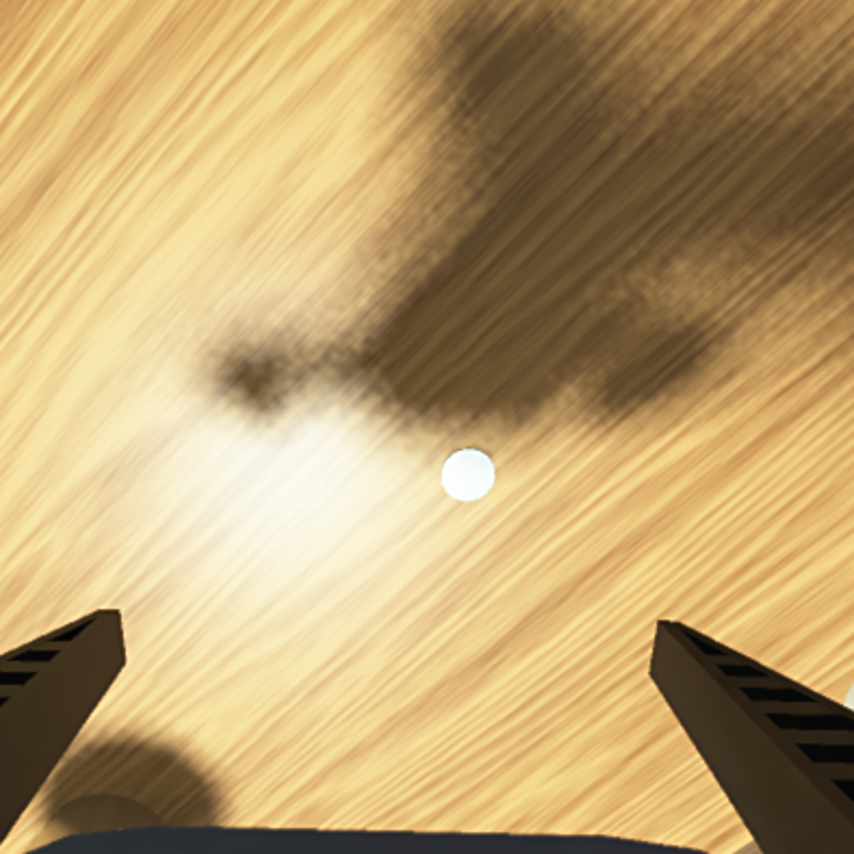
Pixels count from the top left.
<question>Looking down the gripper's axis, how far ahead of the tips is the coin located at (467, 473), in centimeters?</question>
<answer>approximately 10.5 centimeters</answer>
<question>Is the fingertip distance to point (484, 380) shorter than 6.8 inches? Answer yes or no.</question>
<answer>yes</answer>
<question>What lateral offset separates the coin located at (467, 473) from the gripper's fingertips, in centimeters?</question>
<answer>right: 2.9 centimeters</answer>
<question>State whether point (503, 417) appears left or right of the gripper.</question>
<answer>right</answer>
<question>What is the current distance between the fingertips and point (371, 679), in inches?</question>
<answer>approximately 5.3 inches</answer>
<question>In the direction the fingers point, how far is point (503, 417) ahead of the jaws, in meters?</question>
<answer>approximately 0.107 meters</answer>
